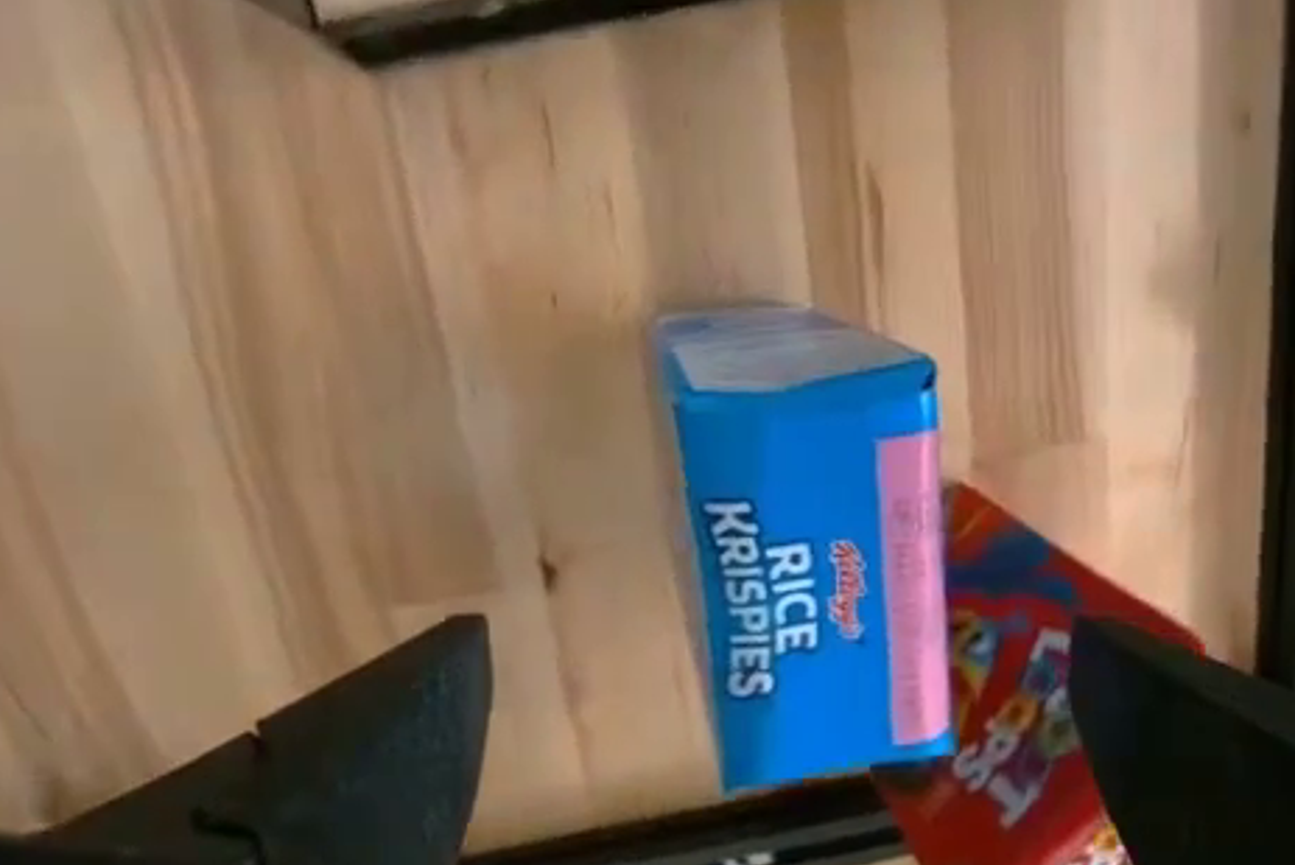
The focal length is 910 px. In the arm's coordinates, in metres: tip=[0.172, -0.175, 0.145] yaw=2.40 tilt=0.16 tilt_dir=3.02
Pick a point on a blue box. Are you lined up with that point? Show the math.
Blue box: at (806, 404)
Going straight down, the gripper lands at: (745, 557)
Gap right in the picture ≈ 0.009 m
Gap up in the picture ≈ 0.024 m
Picture right, in the arm's axes = (cos(yaw), sin(yaw)) = (cos(2.40), sin(2.40)) = (-0.737, 0.675)
Picture up, in the arm's axes = (-sin(yaw), cos(yaw)) = (-0.675, -0.737)
Move = gap right · picture right + gap up · picture up = 0.009 · (-0.737, 0.675) + 0.024 · (-0.675, -0.737) = (-0.023, -0.012) m
New position = tip + move = (0.172, -0.175) + (-0.023, -0.012) = (0.149, -0.187) m
Distance to move = √((-0.023)² + (-0.012)²) = 0.026 m
Lined up (within 0.02 m)? 0.026 ≥ 0.02, so no
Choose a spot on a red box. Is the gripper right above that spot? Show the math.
Red box: at (1005, 824)
Going straight down, the gripper lands at: (745, 557)
Gap right in the picture ≈ 0.055 m
Gap up in the picture ≈ -0.061 m
Picture right, in the arm's axes = (cos(yaw), sin(yaw)) = (cos(2.40), sin(2.40)) = (-0.737, 0.675)
Picture up, in the arm's axes = (-sin(yaw), cos(yaw)) = (-0.675, -0.737)
Move = gap right · picture right + gap up · picture up = 0.055 · (-0.737, 0.675) + (-0.061) · (-0.675, -0.737) = (0.001, 0.082) m
New position = tip + move = (0.172, -0.175) + (0.001, 0.082) = (0.173, -0.093) m
Distance to move = √(0.001² + 0.082²) = 0.082 m
Lined up (within 0.02 m)? 0.082 ≥ 0.02, so no
